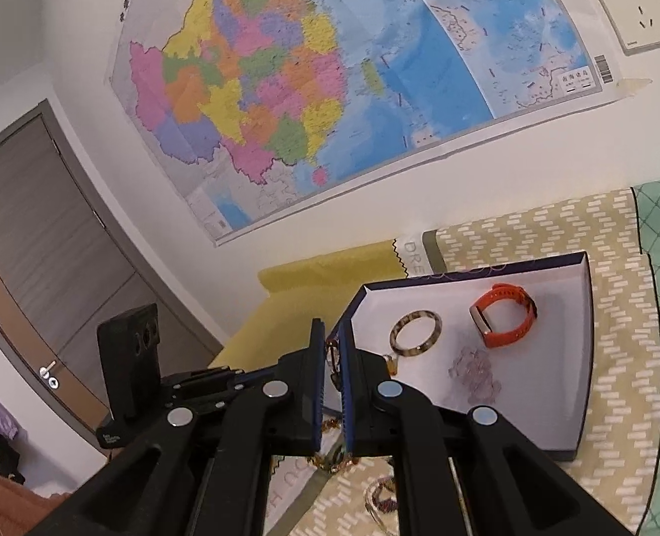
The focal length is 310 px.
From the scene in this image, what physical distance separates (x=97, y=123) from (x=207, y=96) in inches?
32.04

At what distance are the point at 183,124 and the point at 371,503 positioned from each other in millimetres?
715

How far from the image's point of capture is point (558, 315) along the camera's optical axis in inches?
8.86

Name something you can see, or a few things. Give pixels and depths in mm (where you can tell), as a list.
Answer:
- box (571, 355): 191 mm
- necklace strand (333, 355)
- door (26, 255)

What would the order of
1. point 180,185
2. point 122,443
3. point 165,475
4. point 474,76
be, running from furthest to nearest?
point 180,185 > point 474,76 > point 122,443 > point 165,475

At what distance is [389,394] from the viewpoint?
76 mm

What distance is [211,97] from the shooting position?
465mm

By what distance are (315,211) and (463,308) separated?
12.36 inches

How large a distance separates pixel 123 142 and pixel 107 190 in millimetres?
619

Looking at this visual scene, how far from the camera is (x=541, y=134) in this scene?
0.249m

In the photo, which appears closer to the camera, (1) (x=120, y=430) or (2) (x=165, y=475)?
(2) (x=165, y=475)

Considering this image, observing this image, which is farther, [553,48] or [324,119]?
[324,119]

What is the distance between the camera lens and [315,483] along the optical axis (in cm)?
25.0

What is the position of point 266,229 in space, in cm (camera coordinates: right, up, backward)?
(-13.7, 8.4, -65.7)

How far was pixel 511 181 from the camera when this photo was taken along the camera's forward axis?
30.7 cm

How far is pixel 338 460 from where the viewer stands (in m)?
0.255

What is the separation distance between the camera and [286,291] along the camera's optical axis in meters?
0.688

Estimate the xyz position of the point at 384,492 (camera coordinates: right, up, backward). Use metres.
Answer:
(0.046, -0.190, -0.206)
